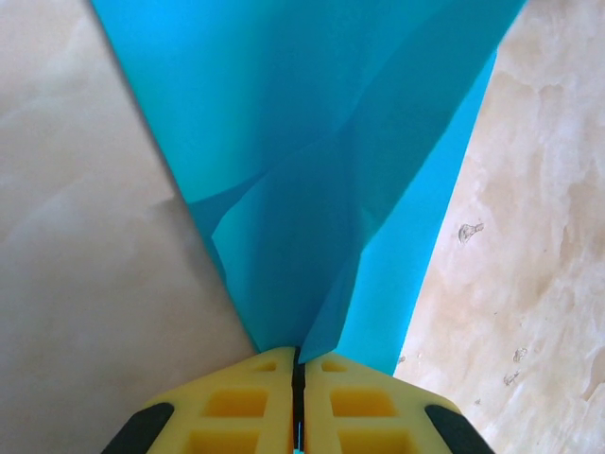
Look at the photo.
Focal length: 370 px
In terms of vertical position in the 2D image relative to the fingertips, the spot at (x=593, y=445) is further down.
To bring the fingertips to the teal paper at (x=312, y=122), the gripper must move 0.1 in right, 2.2 in up and 0.8 in forward.
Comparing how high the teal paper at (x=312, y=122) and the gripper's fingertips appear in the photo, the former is higher.
